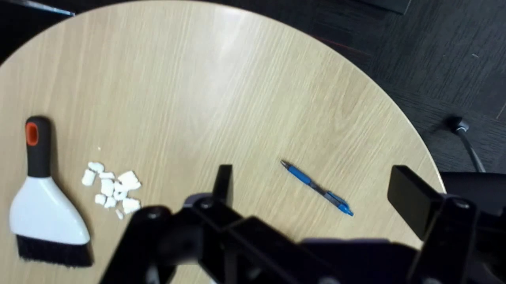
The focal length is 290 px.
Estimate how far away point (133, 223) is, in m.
0.10
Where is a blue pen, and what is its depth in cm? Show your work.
Location: (316, 187)
Edge pixels: (281, 160), (353, 214)
Size in pixels = √((353 - 281)² + (214 - 160)²) = 90 px
True size ≈ 14.2 cm
Distance from the camera = focal length · true size / size in pixels = 290 · 14.2 / 90 = 45.8 cm
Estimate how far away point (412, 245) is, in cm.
46.2
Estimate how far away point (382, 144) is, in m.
0.42
